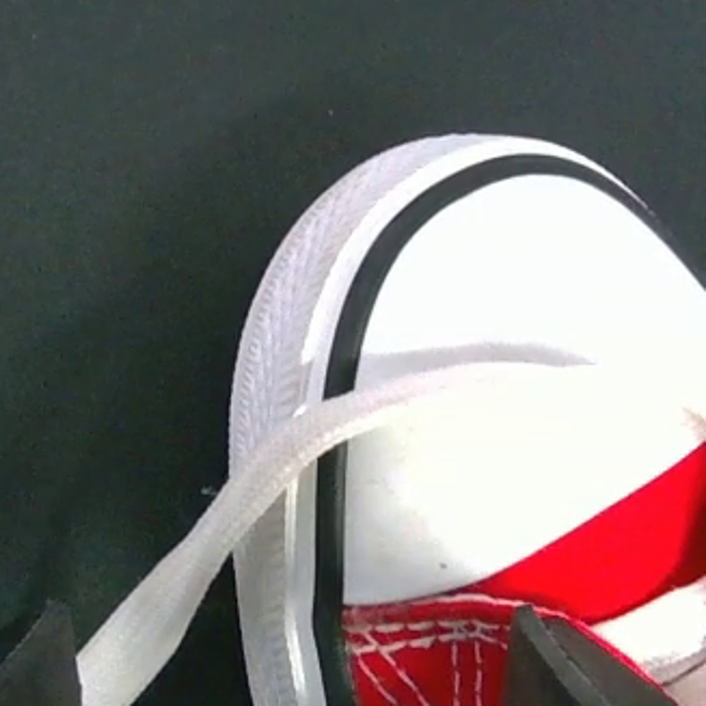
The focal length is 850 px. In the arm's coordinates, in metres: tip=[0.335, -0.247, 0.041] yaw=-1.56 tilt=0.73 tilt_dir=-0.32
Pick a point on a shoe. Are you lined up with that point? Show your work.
Shoe: pixel (495, 411)
Where the gripper would land if it went straight down: (278, 657)
Gap right in the picture ≈ 0.022 m
Gap up in the picture ≈ 0.029 m
Picture right, in the arm's axes = (cos(yaw), sin(yaw)) = (cos(-1.56), sin(-1.56)) = (0.011, -1.000)
Picture up, in the arm's axes = (-sin(yaw), cos(yaw)) = (1.000, 0.011)
Move = gap right × picture right + gap up × picture up = 0.022 × (0.011, -1.000) + 0.029 × (1.000, 0.011) = (0.029, -0.022) m
Target = tip + move = (0.335, -0.247) + (0.029, -0.022) = (0.364, -0.269) m
Distance to move = √(0.029² + (-0.022)²) = 0.036 m
Lined up (within 0.02 m)? 0.036 ≥ 0.02, so no
